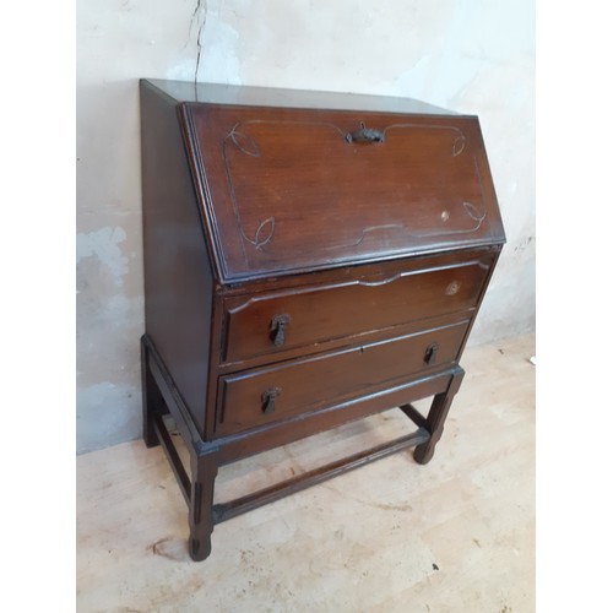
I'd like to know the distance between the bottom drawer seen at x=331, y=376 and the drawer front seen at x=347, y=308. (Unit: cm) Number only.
20.9
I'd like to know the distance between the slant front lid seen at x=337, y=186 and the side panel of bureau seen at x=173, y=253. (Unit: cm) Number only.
40.1
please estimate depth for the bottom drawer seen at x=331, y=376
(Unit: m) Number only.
1.730
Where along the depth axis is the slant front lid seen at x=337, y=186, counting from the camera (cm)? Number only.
154.4
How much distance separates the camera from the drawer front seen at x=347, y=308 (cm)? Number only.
161.1
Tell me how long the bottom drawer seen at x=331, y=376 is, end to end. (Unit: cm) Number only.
62.7
